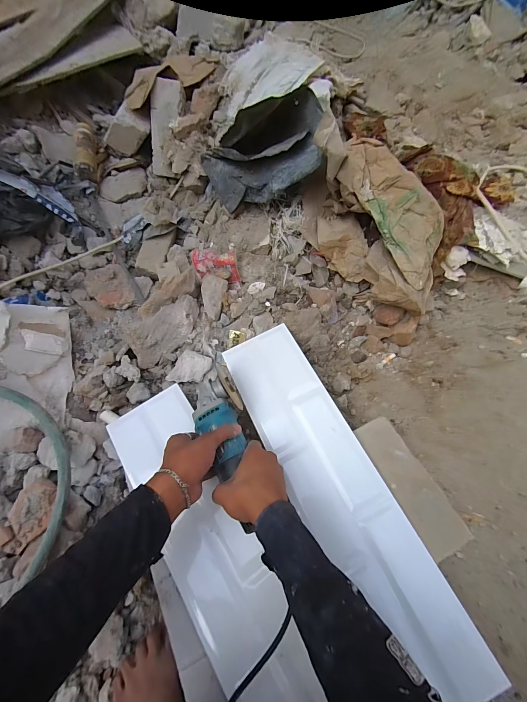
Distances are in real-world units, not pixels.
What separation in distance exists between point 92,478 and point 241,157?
68.1 cm

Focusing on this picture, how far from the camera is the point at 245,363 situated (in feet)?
1.96

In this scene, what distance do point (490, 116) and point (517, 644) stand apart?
1171 mm

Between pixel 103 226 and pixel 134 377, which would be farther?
pixel 103 226

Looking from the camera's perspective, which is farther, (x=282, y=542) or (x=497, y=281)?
(x=497, y=281)

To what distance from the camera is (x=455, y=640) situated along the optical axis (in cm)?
38.1

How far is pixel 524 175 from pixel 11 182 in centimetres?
122.0

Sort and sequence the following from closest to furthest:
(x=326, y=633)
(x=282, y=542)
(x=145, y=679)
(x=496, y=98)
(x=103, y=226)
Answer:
(x=326, y=633), (x=282, y=542), (x=145, y=679), (x=103, y=226), (x=496, y=98)

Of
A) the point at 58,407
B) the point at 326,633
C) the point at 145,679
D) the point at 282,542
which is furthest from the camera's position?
the point at 58,407

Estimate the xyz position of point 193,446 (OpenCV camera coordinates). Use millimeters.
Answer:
(-95, 130, 406)

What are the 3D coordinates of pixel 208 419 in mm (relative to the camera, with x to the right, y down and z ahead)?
(-89, 112, 486)

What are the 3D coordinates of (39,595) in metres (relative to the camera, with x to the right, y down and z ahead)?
(-0.199, 0.217, 0.265)

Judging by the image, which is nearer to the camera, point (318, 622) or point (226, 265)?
point (318, 622)

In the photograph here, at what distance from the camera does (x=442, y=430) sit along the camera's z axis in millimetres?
575

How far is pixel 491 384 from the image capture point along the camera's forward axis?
1.960 ft

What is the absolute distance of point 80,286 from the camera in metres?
0.71

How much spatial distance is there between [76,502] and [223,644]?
31.7 centimetres

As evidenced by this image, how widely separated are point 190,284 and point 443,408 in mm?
577

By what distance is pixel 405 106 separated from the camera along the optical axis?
0.84m

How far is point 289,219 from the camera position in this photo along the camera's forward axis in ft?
2.14

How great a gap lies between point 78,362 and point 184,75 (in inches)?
28.43

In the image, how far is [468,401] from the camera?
0.59 meters

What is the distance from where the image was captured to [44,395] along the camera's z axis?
0.57 metres
